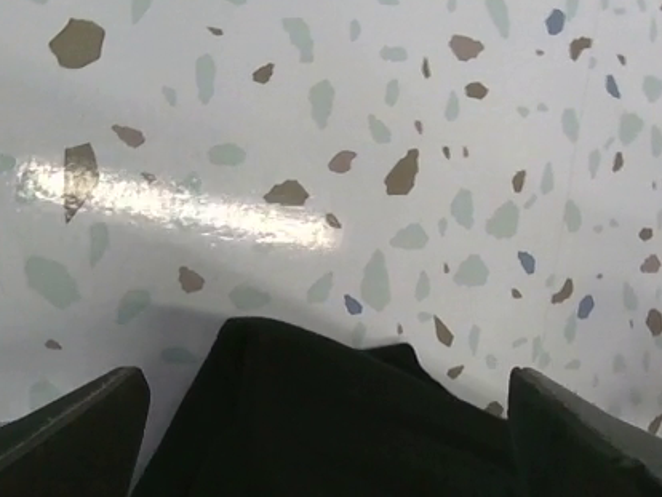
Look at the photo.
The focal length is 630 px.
Query: The point at (19, 443) is how far from the camera in inches? Reply in plain English.
Result: The point at (19, 443) sits about 3.8 in away.
Query: Would you say the point at (589, 293) lies more than 8 in from where the camera is?
Result: Yes.
Query: Measure how much further back the point at (275, 111) is relative to the point at (123, 384). [inches] Reply in plain English.
Result: Roughly 4.7 in farther from the camera.
Query: depth from camera for the point at (7, 322)
[inches] Reply in plain English.
Result: Somewhere near 8.1 in.
Query: the depth at the point at (424, 235) in inches? Reply in plain English.
Result: Maybe 11.4 in.
